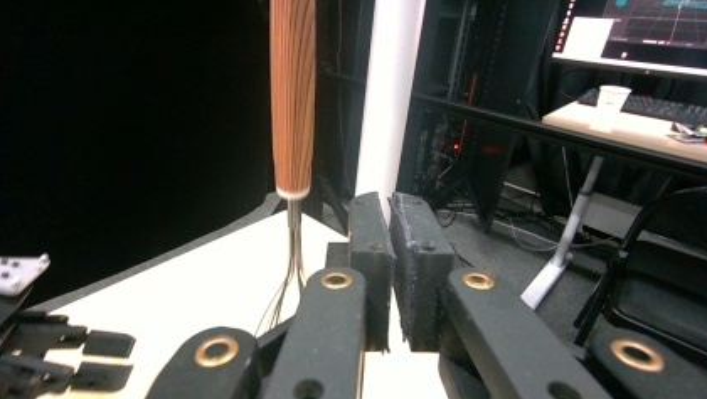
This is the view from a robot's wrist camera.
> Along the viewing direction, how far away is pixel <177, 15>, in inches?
46.0 inches.
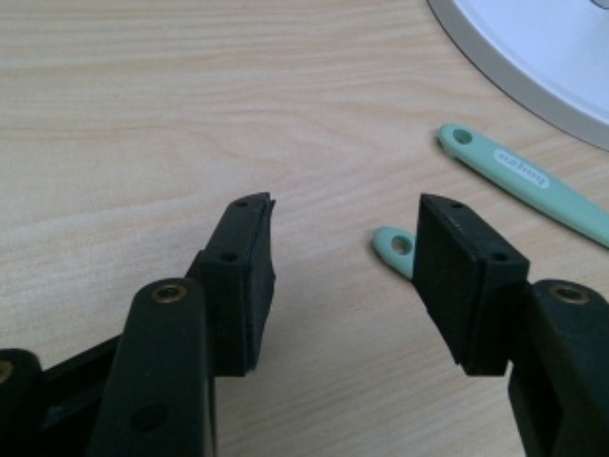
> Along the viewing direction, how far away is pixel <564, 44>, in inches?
7.8 inches.
